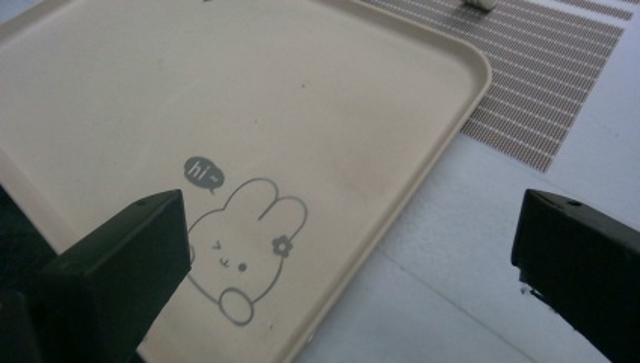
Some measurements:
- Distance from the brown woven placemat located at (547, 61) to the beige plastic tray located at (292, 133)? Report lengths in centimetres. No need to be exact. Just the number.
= 19
